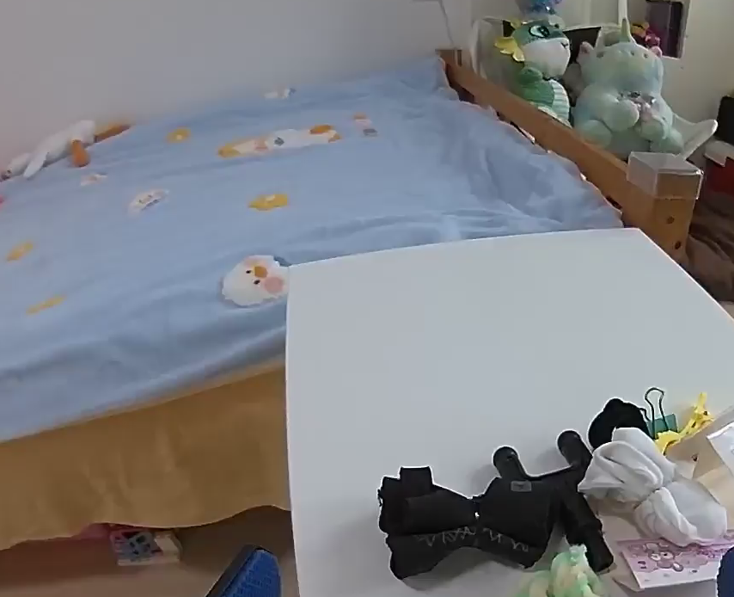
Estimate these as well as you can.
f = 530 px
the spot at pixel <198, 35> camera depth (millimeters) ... 1363
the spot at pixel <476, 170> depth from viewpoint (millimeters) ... 814
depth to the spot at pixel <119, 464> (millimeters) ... 577
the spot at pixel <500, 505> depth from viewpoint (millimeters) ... 209
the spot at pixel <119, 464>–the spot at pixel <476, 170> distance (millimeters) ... 657
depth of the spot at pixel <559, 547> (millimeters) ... 215
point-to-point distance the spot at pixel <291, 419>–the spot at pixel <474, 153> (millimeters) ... 660
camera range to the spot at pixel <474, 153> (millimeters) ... 853
